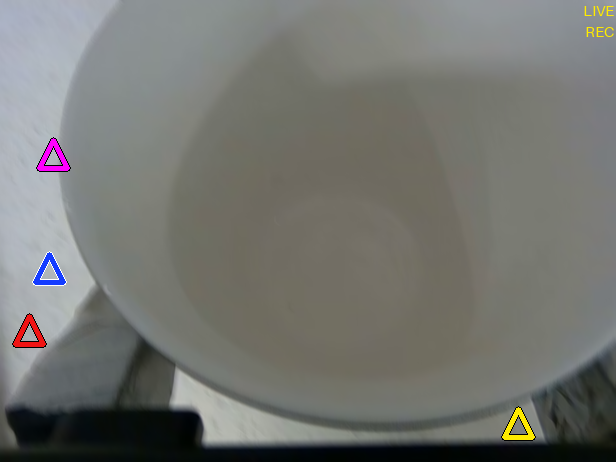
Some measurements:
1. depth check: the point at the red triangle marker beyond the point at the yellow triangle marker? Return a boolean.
True
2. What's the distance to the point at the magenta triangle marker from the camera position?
Approx. 23.1 cm
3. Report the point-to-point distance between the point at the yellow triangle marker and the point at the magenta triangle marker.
Approx. 26.3 cm
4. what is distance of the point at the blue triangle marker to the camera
Approx. 21.1 cm
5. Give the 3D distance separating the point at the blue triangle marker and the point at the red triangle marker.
Approx. 3.1 cm
